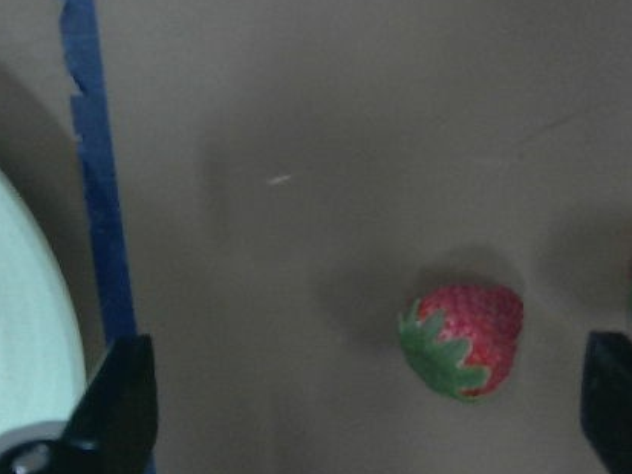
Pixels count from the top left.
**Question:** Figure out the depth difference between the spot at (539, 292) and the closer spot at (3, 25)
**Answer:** 3.4 centimetres

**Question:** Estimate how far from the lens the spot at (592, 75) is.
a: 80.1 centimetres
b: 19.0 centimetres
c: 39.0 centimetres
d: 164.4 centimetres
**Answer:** b

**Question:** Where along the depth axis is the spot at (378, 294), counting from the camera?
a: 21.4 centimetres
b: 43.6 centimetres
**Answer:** a

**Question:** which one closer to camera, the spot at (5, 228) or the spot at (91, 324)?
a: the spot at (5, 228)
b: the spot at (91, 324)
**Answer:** a

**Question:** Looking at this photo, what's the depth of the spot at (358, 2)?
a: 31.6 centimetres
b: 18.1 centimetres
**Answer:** b

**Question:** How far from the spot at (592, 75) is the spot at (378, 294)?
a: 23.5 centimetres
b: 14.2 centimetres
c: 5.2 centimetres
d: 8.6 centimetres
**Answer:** d

